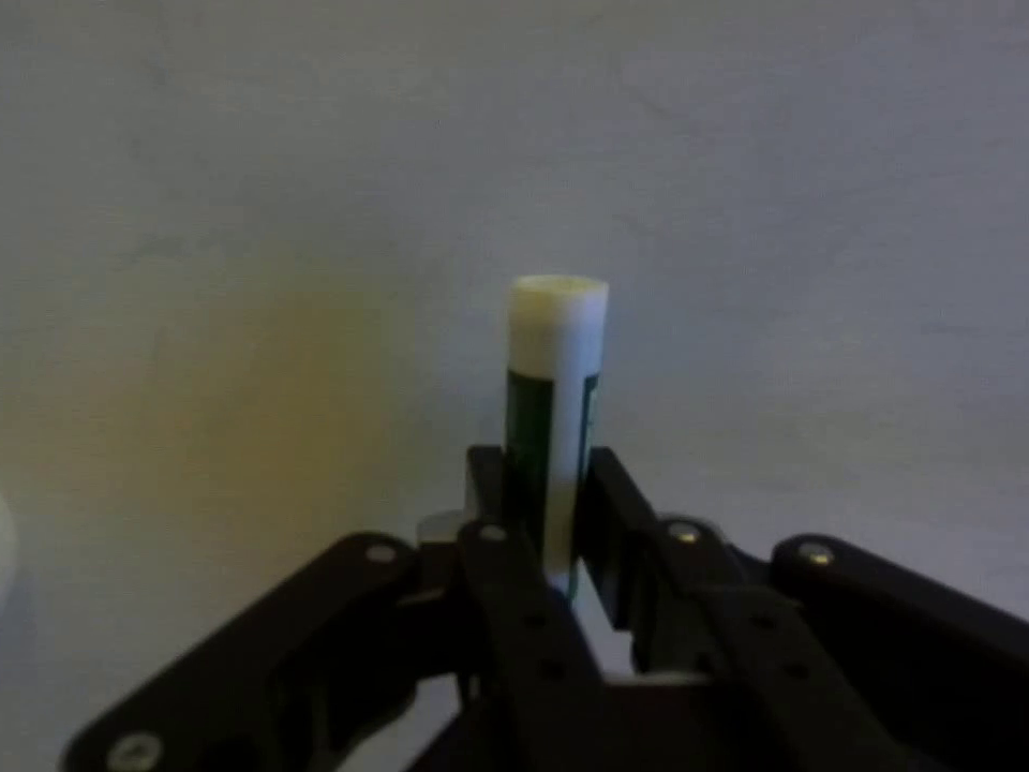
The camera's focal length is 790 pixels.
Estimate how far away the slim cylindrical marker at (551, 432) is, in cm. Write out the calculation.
Physical span ~ 1.6 cm
Edges: (506, 428), (590, 436)
Span in the image = sqrt((590 - 506)**2 + (436 - 428)**2) = 84 px
Depth = focal length * physical span / span in the image = 790 * 1.6 / 84 = 15.0 cm
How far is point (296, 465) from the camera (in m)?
0.191
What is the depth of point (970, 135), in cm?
16.2
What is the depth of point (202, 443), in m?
0.190
